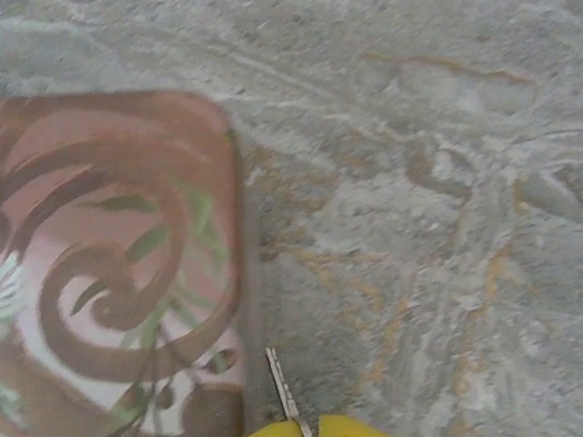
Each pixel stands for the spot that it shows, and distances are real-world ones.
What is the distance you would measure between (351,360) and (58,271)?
0.328 ft

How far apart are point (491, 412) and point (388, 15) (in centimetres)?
15.4

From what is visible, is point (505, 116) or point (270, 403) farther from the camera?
point (505, 116)

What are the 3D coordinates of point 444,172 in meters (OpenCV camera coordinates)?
(0.057, -0.017, 0.199)

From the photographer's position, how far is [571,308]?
0.605 feet

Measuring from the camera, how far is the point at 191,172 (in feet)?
0.47

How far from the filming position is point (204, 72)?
0.21m

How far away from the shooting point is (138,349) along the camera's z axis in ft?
0.41

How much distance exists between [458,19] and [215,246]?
0.474 ft

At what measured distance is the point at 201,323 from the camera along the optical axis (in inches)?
5.04

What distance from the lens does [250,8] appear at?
219 millimetres

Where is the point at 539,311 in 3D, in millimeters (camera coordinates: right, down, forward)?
(87, 33, 185)

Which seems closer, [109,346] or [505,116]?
[109,346]

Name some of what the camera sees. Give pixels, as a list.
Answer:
- thin silver metal key (286, 400)

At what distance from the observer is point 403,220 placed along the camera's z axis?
0.20m

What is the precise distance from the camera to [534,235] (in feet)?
0.63

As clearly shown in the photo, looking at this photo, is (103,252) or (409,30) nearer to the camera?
(103,252)

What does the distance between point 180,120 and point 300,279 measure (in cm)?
7.2
